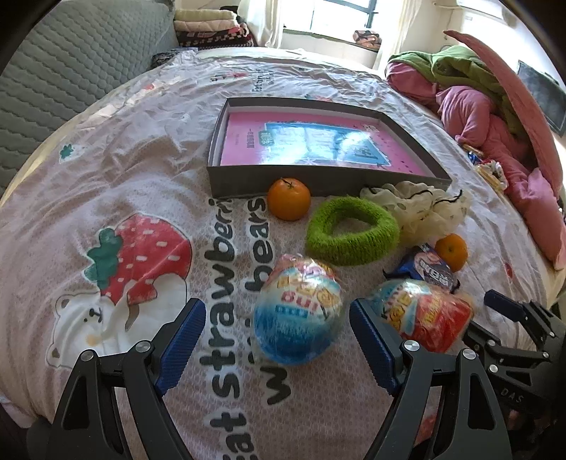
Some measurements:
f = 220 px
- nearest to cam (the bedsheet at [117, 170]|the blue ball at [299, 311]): The blue ball.
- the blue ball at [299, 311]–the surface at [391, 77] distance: 111.6 cm.
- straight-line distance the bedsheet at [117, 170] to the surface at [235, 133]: 17.5 cm.
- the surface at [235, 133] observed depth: 28.0 cm.
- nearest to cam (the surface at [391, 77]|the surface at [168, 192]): The surface at [168, 192].
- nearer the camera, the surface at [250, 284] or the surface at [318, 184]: The surface at [250, 284].
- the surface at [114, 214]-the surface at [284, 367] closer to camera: The surface at [284, 367].
